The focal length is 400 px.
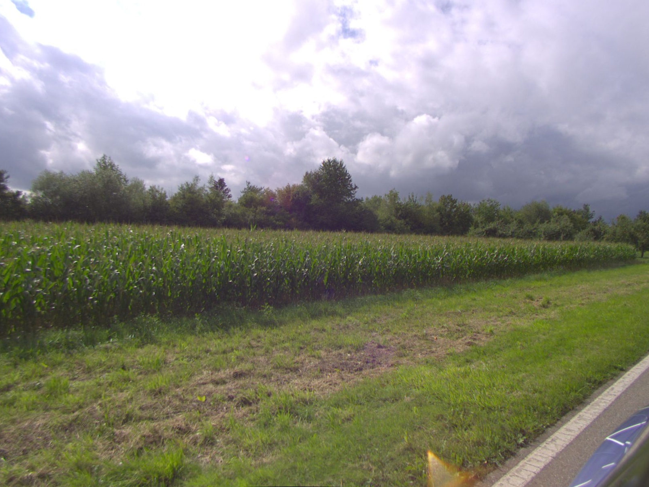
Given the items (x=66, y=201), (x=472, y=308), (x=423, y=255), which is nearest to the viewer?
(x=472, y=308)

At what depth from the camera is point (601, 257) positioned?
29.4 meters

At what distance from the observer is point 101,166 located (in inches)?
2172

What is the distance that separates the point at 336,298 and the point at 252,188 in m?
65.6

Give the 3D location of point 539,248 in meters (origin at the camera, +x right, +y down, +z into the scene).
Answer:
(11.27, 0.27, 22.13)

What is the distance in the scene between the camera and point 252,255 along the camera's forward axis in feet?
36.6

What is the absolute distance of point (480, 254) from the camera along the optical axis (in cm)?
1754

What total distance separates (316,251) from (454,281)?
7.18 m

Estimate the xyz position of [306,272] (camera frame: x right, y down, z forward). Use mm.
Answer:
(-520, 776, 11229)

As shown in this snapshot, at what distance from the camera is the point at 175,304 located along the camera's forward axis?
904 cm

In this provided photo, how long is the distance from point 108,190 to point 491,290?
169 ft

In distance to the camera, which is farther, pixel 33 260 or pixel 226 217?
pixel 226 217

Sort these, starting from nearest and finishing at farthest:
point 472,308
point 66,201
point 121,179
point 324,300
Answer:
point 324,300, point 472,308, point 66,201, point 121,179

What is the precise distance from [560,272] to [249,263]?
57.2 ft

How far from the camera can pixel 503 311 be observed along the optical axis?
1001 cm

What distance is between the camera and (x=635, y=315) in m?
8.39

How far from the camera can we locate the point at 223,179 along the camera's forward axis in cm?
7192

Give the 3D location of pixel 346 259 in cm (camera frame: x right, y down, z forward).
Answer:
(63, 43, 1180)

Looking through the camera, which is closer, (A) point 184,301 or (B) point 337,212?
(A) point 184,301

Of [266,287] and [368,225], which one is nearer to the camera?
[266,287]

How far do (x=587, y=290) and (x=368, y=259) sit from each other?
24.5 ft

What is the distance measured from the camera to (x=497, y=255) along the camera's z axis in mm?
18771

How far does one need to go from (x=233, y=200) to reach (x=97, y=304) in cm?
6199
